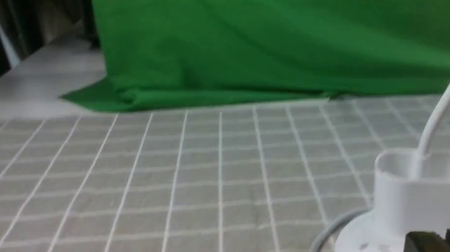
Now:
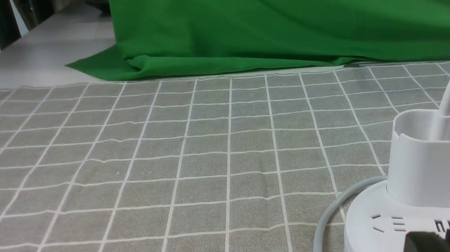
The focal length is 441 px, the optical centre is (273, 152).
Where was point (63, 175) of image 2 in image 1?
[58, 205]
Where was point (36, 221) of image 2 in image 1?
[34, 250]
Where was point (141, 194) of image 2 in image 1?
[136, 223]
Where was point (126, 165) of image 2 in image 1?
[119, 196]
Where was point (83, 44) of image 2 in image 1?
[76, 76]
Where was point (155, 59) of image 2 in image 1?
[148, 92]
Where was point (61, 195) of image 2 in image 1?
[57, 224]
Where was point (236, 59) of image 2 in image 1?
[226, 92]
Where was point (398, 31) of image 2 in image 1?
[380, 68]
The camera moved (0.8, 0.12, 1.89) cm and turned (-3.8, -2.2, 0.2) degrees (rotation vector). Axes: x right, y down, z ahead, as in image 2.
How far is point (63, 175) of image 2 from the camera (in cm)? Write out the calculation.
Same point in image 1: (58, 205)
Lens distortion: small
Corrected for the turn = (58, 205) rotated by (3.8, 2.2, -0.2) degrees = (80, 176)
Parallax in x = 80 − 63 = 17 px
Pixels from centre = 80 − 273 = -193 px
Depth = (focal length × move right − pixels from centre × move ahead) ÷ parallax = (441 × 0.8 − (-193) × 1.89) ÷ 17 = (352.8 − (-364.77)) ÷ 17 = 717.57 ÷ 17 = 42.2 cm
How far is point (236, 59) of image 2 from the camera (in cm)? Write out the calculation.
Same point in image 1: (226, 92)
Lens distortion: small
Corrected for the turn = (226, 92) rotated by (3.8, 2.2, -0.2) degrees = (242, 62)
Parallax in x = 242 − 236 = 6 px, too small to triangulate
Depth ≈ 64.8 cm
